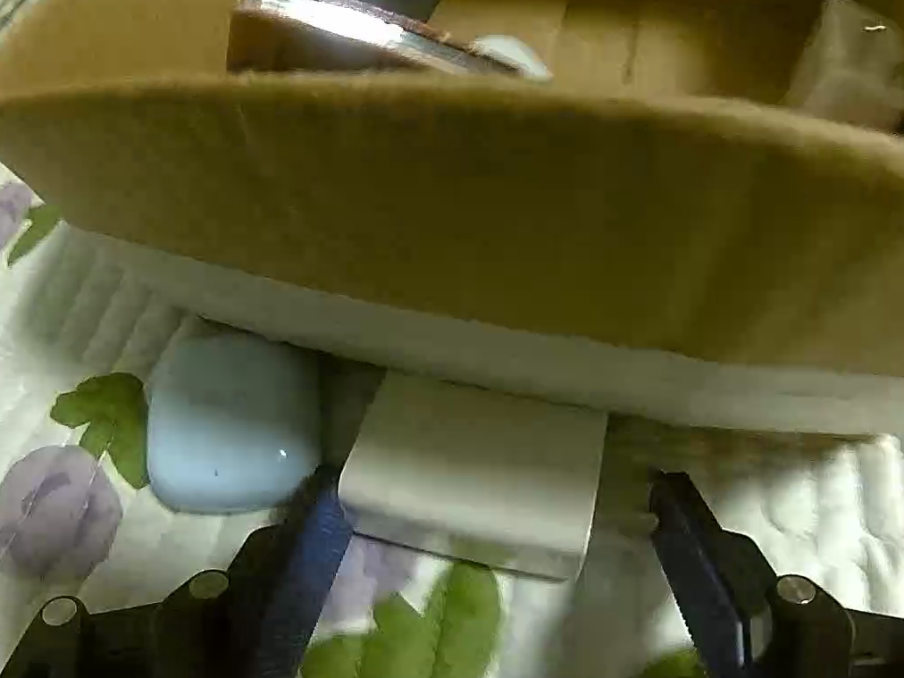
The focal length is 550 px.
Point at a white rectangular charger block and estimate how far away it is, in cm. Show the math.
Position in the image: (477, 472)
Edges: (348, 452), (594, 502)
Size in the image = √((594 − 348)² + (502 − 452)²) = 251 px
Actual size ≈ 5.2 cm
Distance = focal length × actual size / size in the image = 550 × 5.2 / 251 = 11.4 cm
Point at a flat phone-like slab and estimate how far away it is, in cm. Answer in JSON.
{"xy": [359, 36], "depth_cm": 9.6}
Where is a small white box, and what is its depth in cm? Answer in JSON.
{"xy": [857, 66], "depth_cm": 12.1}
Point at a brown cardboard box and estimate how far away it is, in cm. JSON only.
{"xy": [504, 215], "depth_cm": 5.8}
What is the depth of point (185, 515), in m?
0.120
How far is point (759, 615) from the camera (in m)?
0.069
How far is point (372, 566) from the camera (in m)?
0.115
